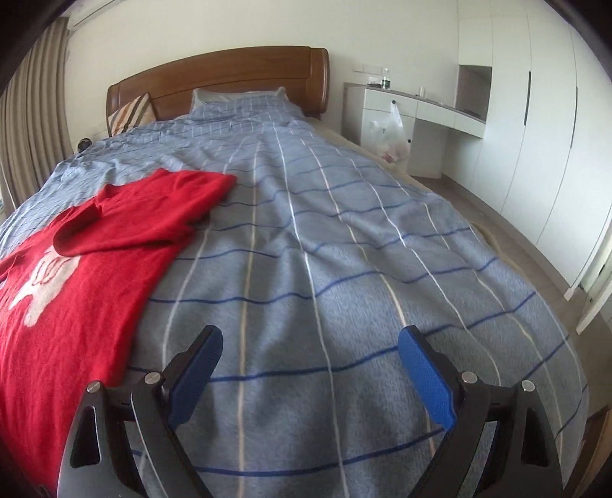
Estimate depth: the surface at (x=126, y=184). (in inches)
12.9
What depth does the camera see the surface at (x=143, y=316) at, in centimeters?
12.5
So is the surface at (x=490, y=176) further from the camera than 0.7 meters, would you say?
yep
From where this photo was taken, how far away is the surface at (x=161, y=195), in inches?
10.3
